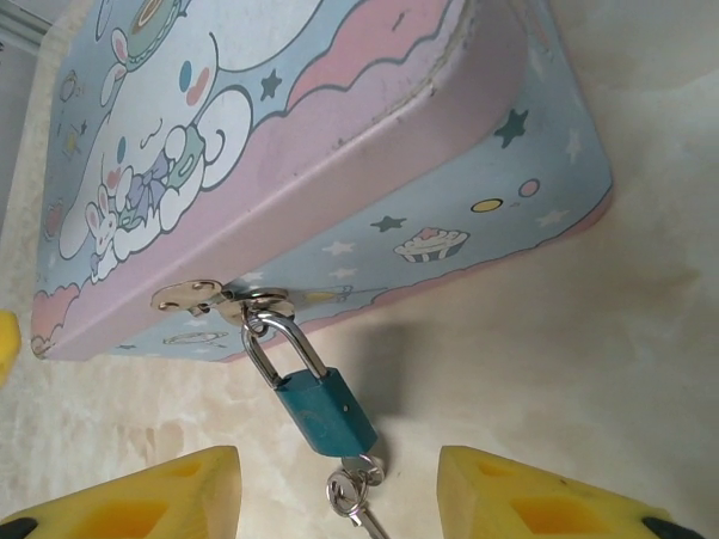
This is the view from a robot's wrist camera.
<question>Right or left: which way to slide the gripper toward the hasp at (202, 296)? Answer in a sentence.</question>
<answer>The hasp at (202, 296) is positioned to the gripper's left.</answer>
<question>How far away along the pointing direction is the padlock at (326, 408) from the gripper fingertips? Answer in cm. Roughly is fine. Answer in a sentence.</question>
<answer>The forward offset of the padlock at (326, 408) from the gripper's fingertips along the approach axis is 3 centimeters.</answer>
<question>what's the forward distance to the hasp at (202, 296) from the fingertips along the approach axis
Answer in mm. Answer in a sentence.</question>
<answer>Only counting the approach direction, the hasp at (202, 296) is forward of the fingertip plane by 32 millimeters.</answer>
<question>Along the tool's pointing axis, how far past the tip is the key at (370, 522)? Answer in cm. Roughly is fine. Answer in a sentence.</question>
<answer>Measured along the approach axis, the fingertips are short of the key at (370, 522) by 3 centimeters.</answer>
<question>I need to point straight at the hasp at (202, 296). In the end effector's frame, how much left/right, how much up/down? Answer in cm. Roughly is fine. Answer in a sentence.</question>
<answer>To center the hasp at (202, 296) on the tool axis, the gripper moves 3 centimeters left and 2 centimeters up.</answer>
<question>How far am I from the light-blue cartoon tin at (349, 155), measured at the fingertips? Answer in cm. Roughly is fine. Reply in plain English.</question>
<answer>Straight-line range from the fingertips to the light-blue cartoon tin at (349, 155): 6 centimeters.</answer>
